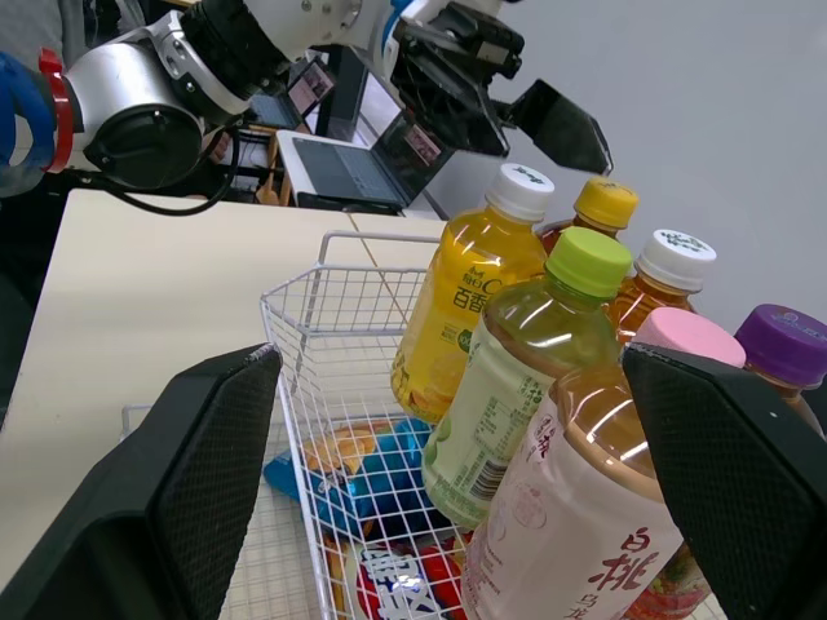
Width across the green cap at x=587, y=261, please.
a: 7.5 centimetres
b: 4.6 centimetres
c: 1.7 centimetres
d: 2.8 centimetres
Answer:
d
If you measured straight from the green cap at x=587, y=261 to the white cap at x=676, y=258 with a ruler, what would you get?
a: 11.7 centimetres
b: 1.2 centimetres
c: 2.5 centimetres
d: 5.4 centimetres
Answer:
d
